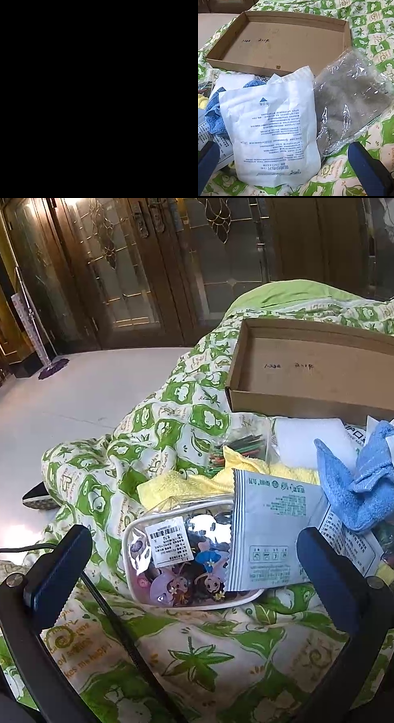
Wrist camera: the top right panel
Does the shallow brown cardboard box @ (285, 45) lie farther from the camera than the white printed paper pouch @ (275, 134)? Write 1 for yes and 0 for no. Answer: 1
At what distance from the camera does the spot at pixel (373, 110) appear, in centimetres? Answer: About 17.9 cm.
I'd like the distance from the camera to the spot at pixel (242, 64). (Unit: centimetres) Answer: About 27.3 cm.
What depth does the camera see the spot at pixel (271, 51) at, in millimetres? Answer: About 335 mm.
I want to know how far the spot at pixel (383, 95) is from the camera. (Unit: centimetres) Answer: About 17.7 cm.
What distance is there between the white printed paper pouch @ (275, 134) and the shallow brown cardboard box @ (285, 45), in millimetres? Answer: About 241 mm.
